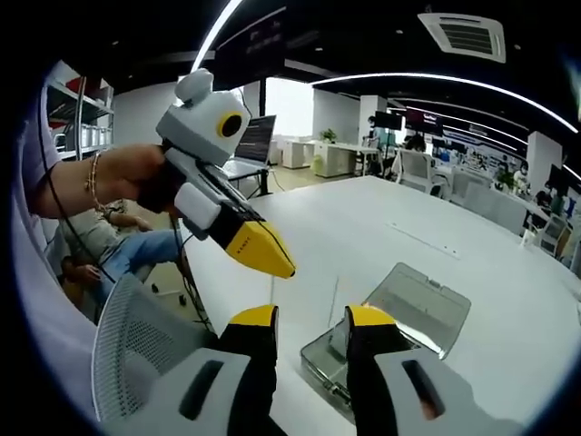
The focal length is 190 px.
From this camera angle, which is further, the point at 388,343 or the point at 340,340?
the point at 340,340

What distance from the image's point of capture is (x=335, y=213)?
680 millimetres

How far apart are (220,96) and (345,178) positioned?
4.42 m

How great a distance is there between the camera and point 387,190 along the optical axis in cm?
101.2

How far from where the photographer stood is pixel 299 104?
4.72 metres

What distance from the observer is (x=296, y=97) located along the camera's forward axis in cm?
459.9

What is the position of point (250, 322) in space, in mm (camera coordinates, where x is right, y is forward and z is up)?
(-27, 82, -51)

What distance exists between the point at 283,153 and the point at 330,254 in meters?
4.88

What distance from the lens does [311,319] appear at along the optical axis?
0.29 metres

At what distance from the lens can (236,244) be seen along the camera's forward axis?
4.55 inches

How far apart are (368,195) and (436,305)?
0.71 metres

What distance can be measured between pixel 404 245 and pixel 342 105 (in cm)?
634.7

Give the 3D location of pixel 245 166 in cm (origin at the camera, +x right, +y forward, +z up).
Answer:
(-29.0, 87.1, 26.1)

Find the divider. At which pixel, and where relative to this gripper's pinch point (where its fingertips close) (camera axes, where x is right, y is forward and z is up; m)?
[332, 304], offset (0.038, 0.192, -0.097)

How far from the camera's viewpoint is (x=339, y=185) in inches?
40.06

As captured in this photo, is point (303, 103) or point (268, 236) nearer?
point (268, 236)

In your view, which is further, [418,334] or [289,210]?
[289,210]

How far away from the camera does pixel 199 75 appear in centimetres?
10.9
